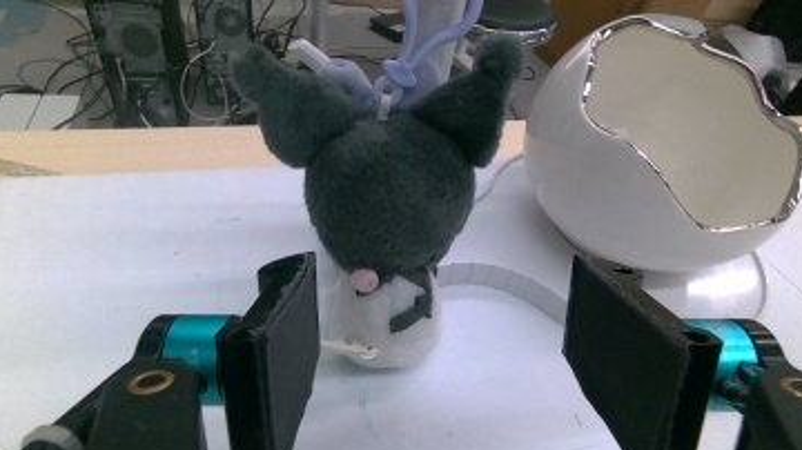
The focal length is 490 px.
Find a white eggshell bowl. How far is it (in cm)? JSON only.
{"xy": [700, 128], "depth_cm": 27.6}
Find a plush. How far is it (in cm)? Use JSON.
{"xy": [388, 165], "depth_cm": 15.9}
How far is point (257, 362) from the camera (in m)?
0.070
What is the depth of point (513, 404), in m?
0.211
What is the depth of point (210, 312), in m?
0.221
